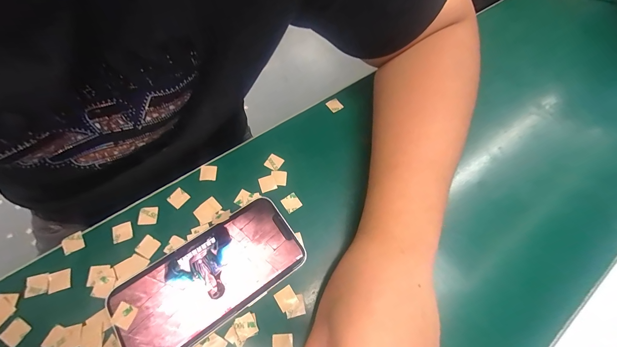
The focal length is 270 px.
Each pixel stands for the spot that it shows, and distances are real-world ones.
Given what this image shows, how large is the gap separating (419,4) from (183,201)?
0.264m

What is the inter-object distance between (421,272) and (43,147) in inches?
11.61

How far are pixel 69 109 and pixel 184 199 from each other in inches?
4.15

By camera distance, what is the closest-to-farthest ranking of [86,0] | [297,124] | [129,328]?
[86,0], [129,328], [297,124]

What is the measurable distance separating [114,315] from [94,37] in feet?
0.625

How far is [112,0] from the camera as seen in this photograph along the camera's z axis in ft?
0.501

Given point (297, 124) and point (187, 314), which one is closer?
point (187, 314)

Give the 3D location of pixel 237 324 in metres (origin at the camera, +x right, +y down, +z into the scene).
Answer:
(-0.054, 0.115, 0.208)

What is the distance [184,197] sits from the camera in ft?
0.825

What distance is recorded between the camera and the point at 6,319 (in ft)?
0.665

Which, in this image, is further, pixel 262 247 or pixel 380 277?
pixel 262 247

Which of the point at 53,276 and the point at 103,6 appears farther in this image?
the point at 53,276

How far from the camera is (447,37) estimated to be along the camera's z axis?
24.2 cm

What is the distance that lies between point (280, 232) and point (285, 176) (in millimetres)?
59

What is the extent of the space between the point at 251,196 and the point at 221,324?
0.105 metres

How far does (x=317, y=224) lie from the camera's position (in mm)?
246

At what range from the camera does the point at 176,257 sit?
0.220 meters

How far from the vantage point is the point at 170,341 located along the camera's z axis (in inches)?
7.69

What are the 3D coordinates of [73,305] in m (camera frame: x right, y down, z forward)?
(-0.180, 0.101, 0.209)

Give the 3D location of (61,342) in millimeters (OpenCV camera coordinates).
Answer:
(-179, 122, 198)

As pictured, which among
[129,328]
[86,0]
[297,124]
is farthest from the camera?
[297,124]

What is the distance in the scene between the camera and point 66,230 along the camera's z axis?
1.296 feet

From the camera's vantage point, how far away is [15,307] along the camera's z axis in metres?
0.206
